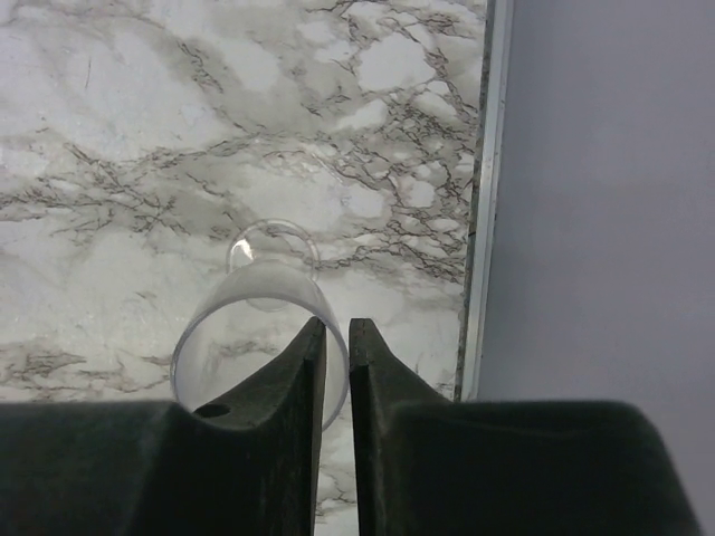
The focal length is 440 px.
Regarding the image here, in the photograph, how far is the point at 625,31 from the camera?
0.835 ft

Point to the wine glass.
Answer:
(251, 335)

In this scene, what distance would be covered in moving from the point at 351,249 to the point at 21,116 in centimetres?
24.1

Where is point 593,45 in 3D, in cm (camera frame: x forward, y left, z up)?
(27.9, -15.0, 14.4)

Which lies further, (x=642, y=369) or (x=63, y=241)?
(x=63, y=241)

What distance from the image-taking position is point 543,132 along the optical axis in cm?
33.0

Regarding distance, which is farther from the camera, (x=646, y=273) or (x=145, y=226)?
(x=145, y=226)

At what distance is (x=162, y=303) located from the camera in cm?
32.6

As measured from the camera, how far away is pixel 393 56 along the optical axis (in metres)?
0.323

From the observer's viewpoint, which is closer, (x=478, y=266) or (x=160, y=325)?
(x=160, y=325)

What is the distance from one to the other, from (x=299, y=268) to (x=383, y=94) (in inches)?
5.71

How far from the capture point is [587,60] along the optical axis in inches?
11.20

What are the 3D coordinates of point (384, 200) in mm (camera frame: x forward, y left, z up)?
(341, -20, 54)

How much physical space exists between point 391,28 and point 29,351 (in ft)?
1.159

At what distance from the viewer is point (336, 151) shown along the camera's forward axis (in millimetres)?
328

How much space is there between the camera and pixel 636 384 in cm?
24.1

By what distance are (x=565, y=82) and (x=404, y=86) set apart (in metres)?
0.113

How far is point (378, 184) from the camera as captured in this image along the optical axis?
1.110 feet
